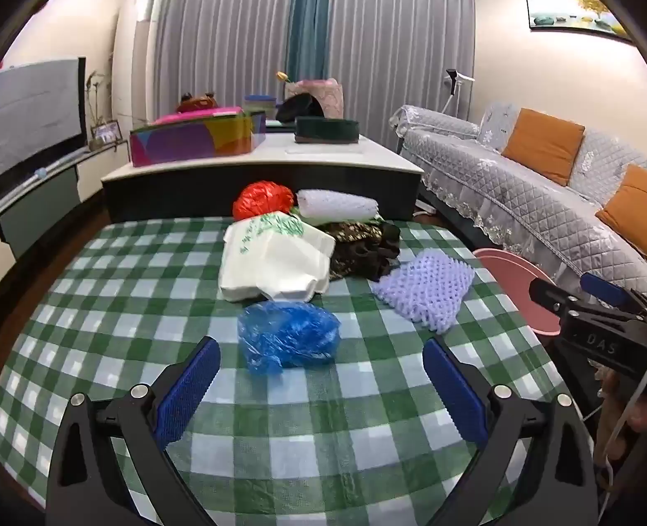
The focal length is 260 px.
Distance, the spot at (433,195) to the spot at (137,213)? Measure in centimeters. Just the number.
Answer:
132.9
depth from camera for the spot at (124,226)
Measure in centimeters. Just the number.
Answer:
36.7
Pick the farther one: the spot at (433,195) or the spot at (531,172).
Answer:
spot at (433,195)
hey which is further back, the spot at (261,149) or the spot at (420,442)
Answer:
spot at (261,149)
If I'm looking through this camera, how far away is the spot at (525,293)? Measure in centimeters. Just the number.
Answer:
44.3
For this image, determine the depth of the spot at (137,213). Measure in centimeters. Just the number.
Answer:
37.4
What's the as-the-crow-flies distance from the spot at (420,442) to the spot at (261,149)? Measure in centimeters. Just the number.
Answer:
49.3
